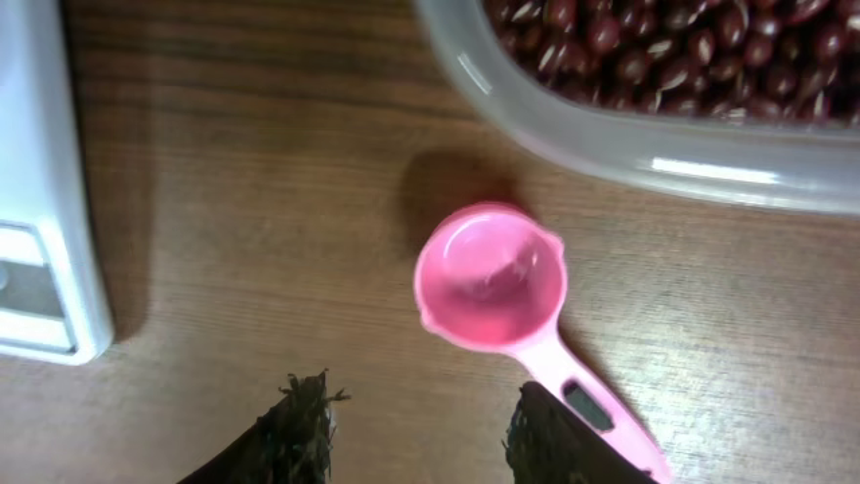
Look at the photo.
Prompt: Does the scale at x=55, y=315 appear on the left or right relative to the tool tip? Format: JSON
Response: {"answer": "left"}

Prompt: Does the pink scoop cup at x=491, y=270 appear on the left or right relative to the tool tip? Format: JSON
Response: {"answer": "right"}

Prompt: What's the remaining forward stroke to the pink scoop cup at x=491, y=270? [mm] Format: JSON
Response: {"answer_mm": 66}

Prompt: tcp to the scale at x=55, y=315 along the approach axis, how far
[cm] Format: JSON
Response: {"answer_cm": 6.8}

